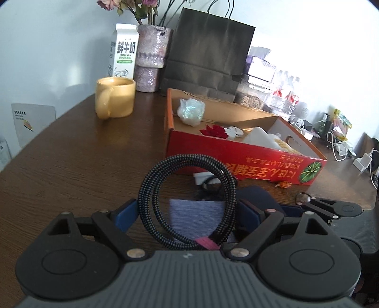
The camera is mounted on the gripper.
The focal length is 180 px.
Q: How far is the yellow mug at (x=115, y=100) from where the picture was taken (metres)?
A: Roughly 0.342m.
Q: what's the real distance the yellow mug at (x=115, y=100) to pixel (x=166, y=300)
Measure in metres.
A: Roughly 0.377m.
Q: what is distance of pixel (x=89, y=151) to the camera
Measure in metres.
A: Roughly 0.258m.
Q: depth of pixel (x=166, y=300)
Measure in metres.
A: Roughly 0.037m.
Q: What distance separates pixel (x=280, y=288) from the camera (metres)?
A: Roughly 0.037m.
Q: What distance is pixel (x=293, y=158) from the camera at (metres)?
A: Roughly 0.265m.
